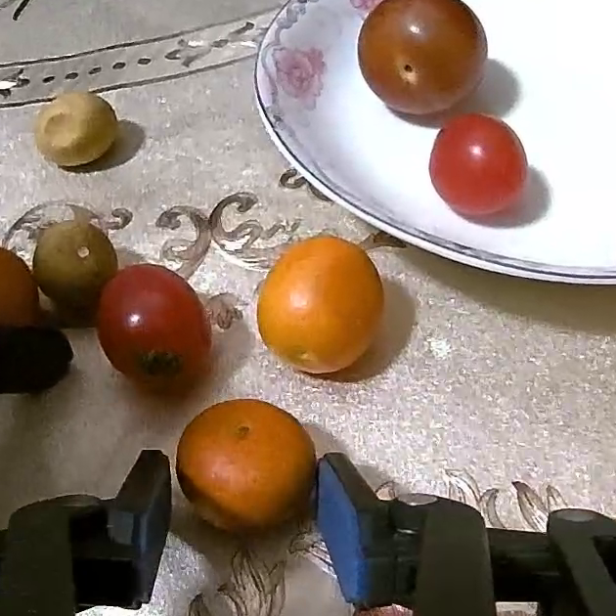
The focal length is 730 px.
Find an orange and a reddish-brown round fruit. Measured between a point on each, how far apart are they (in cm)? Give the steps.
Orange: at (322, 295), depth: about 16.9 cm
Reddish-brown round fruit: at (419, 44), depth: about 20.4 cm
Gap in the image plane: about 8.3 cm
Depth gap = 20.4 - 16.9 = 3.5 cm
Distance = sqrt(gap in the image plane^2 + depth gap^2) = sqrt(8.3^2 + 3.5^2) = 9.0 cm
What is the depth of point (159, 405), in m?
0.186
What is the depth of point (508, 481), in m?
0.158
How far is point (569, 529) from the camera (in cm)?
8.3
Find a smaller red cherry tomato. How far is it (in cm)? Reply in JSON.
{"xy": [479, 158], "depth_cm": 18.3}
